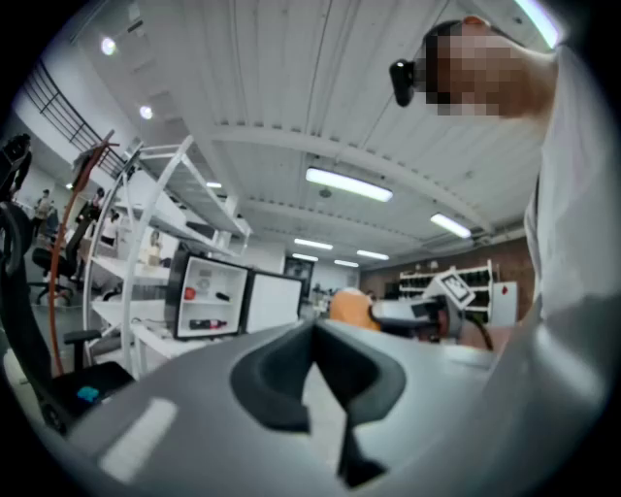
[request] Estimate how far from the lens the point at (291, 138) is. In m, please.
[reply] 1.457 m
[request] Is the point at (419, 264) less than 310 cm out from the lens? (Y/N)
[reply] N
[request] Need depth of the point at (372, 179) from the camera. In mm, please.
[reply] 2051 mm
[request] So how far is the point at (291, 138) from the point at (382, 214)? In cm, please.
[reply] 238.0 cm
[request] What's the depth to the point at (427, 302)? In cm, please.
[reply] 17.0 cm
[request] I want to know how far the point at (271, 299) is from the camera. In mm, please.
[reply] 938 mm
